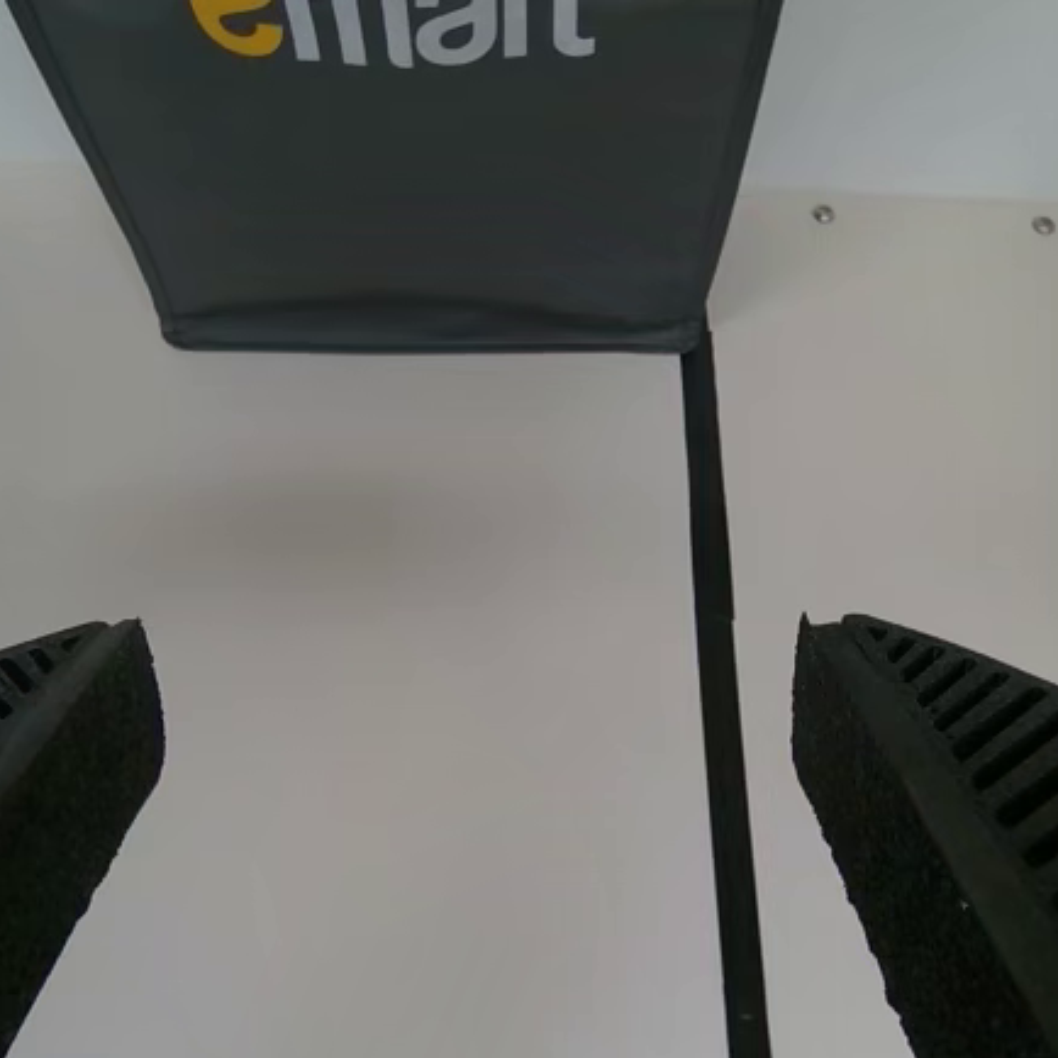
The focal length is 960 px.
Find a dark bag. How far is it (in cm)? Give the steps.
Position in the image: (330, 171)
Edge pixels: (96, 175), (737, 175)
Size in pixels = 737 − 96 = 641 px
Real size ≈ 28.9 cm
Depth = focal length × real size / size in pixels = 960 × 28.9 / 641 = 43.3 cm
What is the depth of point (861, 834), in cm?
9.4
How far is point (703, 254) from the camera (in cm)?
48.0
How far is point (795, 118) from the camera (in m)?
0.55
